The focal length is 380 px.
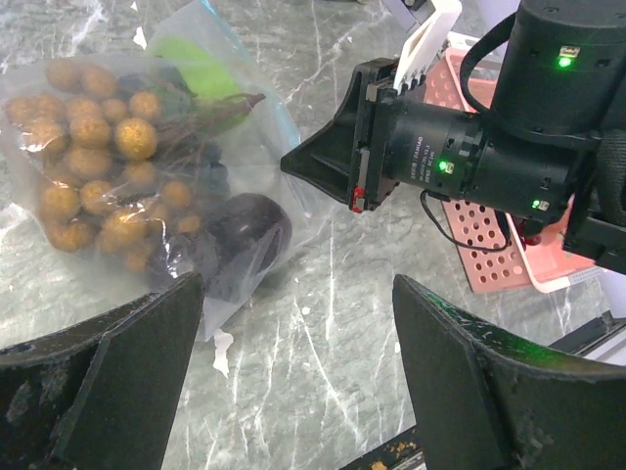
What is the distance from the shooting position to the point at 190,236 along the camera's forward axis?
27.2cm

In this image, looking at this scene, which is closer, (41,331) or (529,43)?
(529,43)

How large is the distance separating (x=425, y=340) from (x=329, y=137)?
206 millimetres

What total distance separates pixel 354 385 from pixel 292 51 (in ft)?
1.203

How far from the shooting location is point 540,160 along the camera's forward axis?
8.53 inches

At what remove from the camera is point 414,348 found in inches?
4.96

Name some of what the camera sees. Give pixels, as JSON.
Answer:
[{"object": "zip-top bag", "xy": [147, 176]}]

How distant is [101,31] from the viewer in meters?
0.338

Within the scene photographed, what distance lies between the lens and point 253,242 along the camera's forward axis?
0.292 metres

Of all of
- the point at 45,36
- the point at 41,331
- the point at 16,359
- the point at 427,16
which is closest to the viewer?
the point at 16,359

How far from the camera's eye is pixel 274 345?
324mm

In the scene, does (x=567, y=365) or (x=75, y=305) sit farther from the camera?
(x=75, y=305)

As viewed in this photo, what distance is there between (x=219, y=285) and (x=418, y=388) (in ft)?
0.627

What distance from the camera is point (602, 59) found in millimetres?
167

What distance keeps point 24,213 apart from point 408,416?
0.362m

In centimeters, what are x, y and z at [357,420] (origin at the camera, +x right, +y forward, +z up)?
(4.0, 33.8, -16.2)

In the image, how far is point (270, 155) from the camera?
13.28 inches

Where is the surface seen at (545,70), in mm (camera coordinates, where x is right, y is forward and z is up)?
(110, 178, 78)
